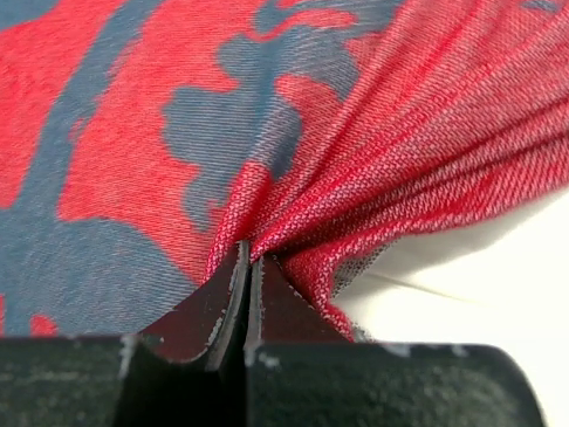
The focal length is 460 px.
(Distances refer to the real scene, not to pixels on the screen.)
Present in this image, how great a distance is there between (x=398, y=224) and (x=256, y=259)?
5.3 centimetres

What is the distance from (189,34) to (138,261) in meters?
0.102

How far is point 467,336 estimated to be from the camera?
0.162 meters

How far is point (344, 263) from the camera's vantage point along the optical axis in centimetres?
15.2

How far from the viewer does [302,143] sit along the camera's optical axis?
159 mm

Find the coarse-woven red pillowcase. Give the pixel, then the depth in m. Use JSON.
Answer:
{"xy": [123, 88], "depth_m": 0.199}

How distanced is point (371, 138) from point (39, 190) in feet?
0.482

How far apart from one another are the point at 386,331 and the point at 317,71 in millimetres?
97

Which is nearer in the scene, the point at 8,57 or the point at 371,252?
the point at 371,252

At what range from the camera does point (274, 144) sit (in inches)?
6.23

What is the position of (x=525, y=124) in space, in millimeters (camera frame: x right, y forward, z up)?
(83, 159, 31)

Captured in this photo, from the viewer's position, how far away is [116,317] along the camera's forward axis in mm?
165

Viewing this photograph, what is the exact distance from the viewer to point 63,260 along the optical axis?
18.3 centimetres

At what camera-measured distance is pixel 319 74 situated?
0.168 meters

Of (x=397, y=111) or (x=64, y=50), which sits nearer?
(x=397, y=111)

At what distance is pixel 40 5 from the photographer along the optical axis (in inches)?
9.56

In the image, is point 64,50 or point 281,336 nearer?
point 281,336

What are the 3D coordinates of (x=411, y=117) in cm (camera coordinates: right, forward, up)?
(4.4, 15.9, 3.3)
